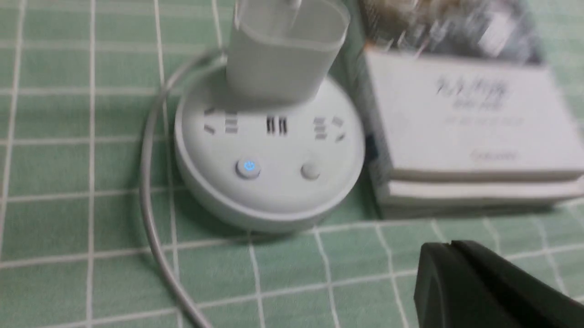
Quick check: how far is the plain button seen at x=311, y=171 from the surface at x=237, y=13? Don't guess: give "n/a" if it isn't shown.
Roughly 10.8 centimeters in a straight line.
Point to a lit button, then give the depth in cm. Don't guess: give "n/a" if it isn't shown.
x=248, y=167, 26.2 centimeters
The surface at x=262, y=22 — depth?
The camera is 26.0 centimeters from the surface at x=262, y=22.
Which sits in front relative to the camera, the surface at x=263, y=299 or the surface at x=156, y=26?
That would be the surface at x=263, y=299.
